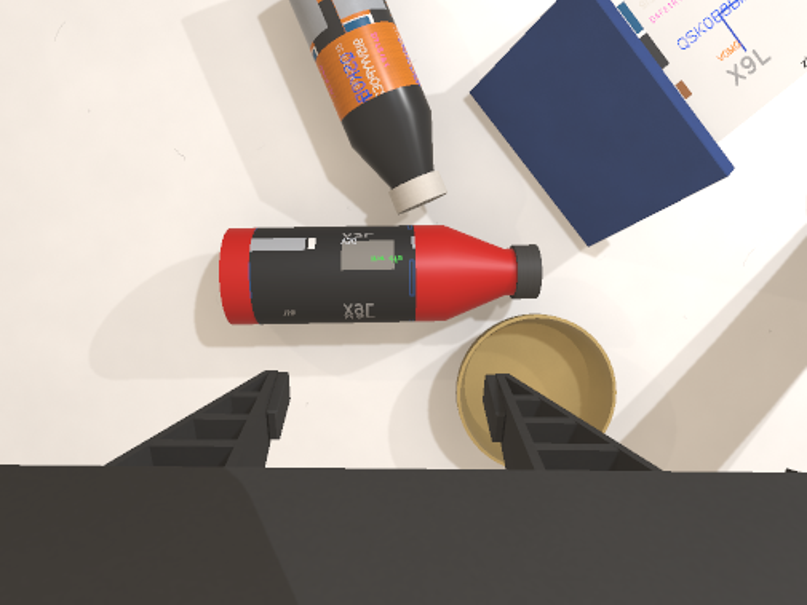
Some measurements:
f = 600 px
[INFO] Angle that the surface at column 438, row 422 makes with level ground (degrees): 0°
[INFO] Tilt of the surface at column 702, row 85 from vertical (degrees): 90°
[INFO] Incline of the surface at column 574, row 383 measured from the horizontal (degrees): 0°
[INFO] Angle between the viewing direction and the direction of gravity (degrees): 5°
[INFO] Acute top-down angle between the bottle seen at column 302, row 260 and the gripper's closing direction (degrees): 2°
